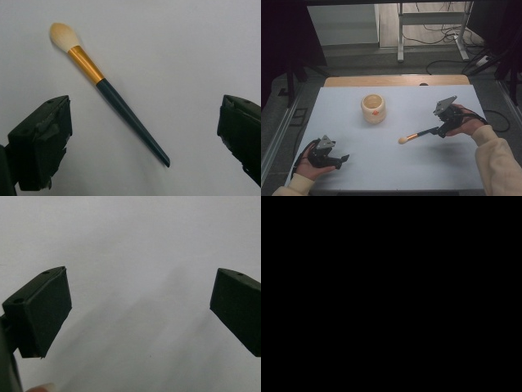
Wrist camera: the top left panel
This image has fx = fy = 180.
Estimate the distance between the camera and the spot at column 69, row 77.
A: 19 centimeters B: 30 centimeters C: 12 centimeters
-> A
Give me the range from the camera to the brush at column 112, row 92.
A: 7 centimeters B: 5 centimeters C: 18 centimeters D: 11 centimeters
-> C
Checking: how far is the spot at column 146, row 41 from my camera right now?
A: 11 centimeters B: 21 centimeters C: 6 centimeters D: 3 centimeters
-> B
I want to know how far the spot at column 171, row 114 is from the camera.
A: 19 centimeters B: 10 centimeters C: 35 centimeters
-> A
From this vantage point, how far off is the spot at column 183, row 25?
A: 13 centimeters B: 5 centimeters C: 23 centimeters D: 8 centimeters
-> C
